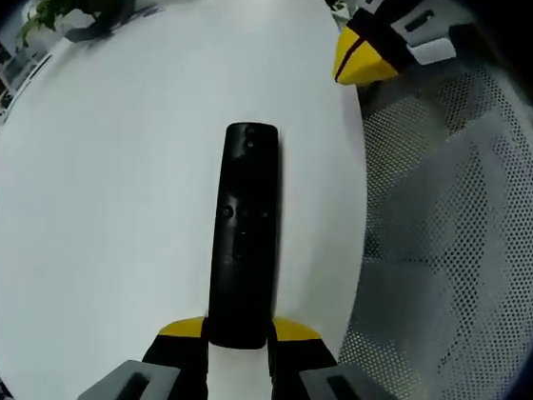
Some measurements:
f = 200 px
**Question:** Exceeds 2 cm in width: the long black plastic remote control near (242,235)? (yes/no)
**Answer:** yes

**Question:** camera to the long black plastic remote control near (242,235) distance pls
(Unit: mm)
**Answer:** about 112 mm

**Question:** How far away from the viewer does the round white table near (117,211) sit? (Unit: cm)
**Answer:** about 13.7 cm

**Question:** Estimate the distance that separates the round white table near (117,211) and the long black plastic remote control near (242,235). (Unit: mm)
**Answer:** about 102 mm

